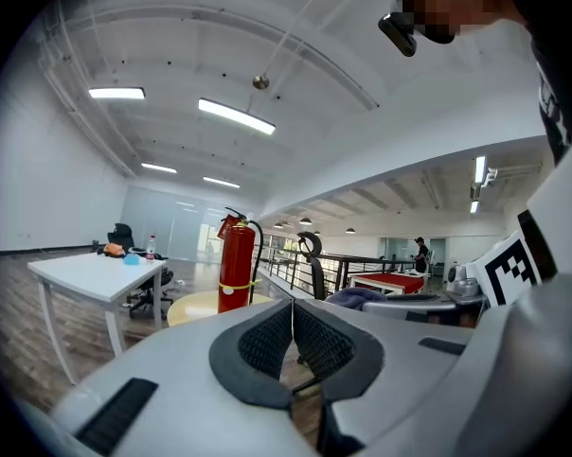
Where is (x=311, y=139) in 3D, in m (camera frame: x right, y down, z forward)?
(0.600, -2.193, 3.161)

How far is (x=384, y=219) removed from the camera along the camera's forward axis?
4.328 metres

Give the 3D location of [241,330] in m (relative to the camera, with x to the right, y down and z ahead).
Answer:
(-0.023, 0.051, 0.061)

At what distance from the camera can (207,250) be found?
5014 millimetres

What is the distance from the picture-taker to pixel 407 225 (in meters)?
3.687

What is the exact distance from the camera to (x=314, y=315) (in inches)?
3.17

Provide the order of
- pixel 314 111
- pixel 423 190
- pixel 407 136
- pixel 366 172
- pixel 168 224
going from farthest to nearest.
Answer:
1. pixel 168 224
2. pixel 423 190
3. pixel 314 111
4. pixel 366 172
5. pixel 407 136

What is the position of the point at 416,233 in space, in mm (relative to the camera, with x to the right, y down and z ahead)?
(3973, 135, 3441)

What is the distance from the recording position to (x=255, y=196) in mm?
6076

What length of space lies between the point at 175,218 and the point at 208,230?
1.299 metres

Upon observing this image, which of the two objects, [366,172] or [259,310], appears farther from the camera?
[366,172]

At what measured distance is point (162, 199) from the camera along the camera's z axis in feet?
13.919

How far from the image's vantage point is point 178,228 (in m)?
4.495

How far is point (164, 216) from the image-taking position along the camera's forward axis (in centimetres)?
424.4

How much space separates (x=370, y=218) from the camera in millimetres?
4705

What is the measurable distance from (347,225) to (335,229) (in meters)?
0.449

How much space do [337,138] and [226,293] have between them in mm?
3113

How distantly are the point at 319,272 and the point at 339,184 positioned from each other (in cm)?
207.2

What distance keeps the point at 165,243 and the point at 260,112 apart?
501.1cm

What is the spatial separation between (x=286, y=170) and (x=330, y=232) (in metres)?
2.733

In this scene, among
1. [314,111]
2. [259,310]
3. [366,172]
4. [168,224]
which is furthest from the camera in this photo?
[168,224]

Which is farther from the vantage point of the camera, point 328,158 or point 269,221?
point 269,221
